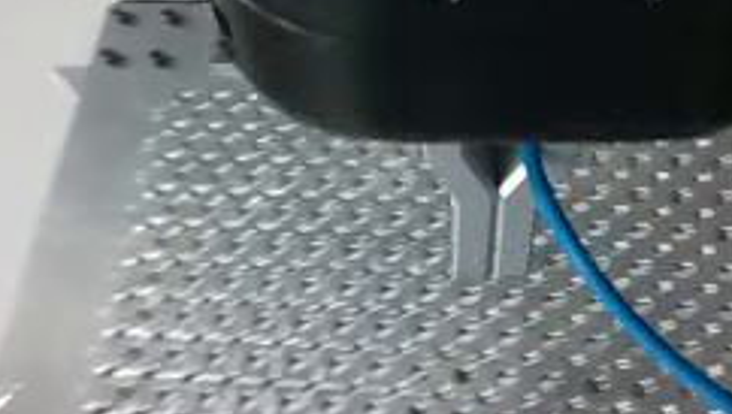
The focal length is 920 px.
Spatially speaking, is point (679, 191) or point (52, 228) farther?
point (52, 228)

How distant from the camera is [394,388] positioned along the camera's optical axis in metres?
0.42

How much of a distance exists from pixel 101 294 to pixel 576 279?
237 millimetres

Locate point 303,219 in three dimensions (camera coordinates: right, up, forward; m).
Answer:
(-0.032, -0.006, 0.474)

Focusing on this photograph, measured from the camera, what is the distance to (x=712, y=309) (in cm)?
41.3

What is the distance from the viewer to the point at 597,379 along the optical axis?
0.41 meters

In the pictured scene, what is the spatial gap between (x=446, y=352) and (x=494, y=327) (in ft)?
0.08

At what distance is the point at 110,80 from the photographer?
1.767ft

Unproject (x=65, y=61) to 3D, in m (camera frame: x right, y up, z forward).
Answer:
(-0.190, 0.092, 0.598)

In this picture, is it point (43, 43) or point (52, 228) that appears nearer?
point (52, 228)

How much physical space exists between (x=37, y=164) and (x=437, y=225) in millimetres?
250

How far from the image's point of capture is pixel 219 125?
512 millimetres

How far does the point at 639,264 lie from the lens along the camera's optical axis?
43.2cm

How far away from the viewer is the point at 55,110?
22.67 inches

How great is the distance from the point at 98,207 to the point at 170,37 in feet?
0.37

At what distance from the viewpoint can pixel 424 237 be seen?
46.0 cm

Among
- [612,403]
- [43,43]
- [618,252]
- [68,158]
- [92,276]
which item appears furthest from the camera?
[43,43]

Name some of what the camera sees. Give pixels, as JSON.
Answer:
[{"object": "blue cable", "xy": [682, 370]}]
